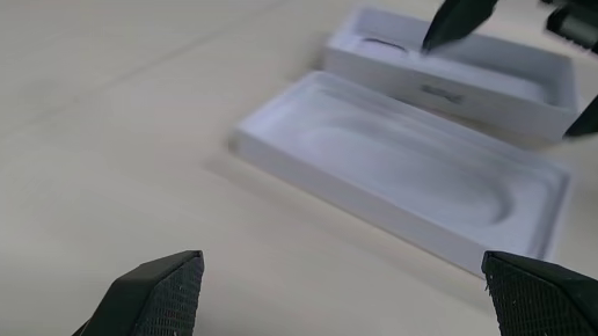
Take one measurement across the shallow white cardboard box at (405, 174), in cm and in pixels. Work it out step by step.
Actual size ≈ 18.1 cm
Edges: (254, 115), (555, 233)
Size in pixels = √((555 − 254)² + (233 − 115)²) = 323 px
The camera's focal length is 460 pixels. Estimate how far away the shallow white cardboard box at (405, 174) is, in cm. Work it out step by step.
Distance from the camera = focal length × actual size / size in pixels = 460 × 18.1 / 323 = 25.8 cm
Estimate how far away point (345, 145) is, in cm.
27.1
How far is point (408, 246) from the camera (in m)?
0.23
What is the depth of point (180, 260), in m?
0.09
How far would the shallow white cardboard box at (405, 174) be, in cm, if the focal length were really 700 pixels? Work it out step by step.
Distance from the camera = focal length × actual size / size in pixels = 700 × 18.1 / 323 = 39.2 cm
